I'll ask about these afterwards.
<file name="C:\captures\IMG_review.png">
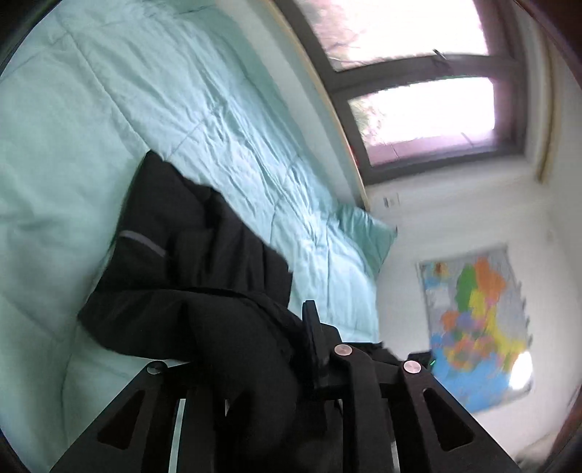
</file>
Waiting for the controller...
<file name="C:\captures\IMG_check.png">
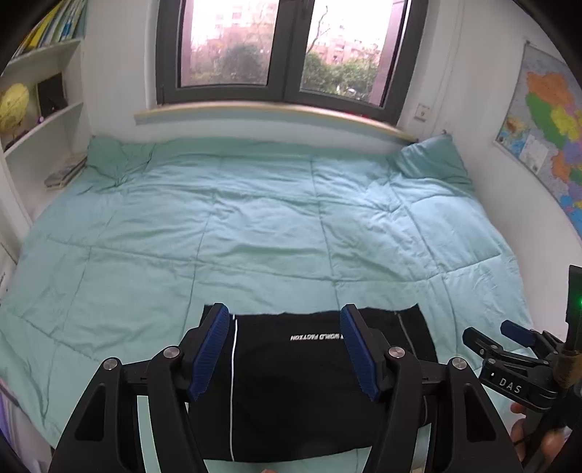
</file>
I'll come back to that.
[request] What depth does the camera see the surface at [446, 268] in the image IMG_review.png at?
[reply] 0.963 metres
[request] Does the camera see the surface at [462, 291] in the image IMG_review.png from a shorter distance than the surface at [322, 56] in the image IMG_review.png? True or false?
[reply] False
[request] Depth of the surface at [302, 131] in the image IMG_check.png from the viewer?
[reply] 0.862 metres
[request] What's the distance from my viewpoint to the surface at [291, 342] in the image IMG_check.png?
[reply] 0.375 metres
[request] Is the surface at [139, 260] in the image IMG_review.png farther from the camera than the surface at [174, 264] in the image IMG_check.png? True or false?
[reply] False
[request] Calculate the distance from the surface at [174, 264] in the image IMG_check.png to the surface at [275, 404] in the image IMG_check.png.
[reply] 0.413 metres
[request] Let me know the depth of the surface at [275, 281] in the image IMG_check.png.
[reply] 0.552 metres
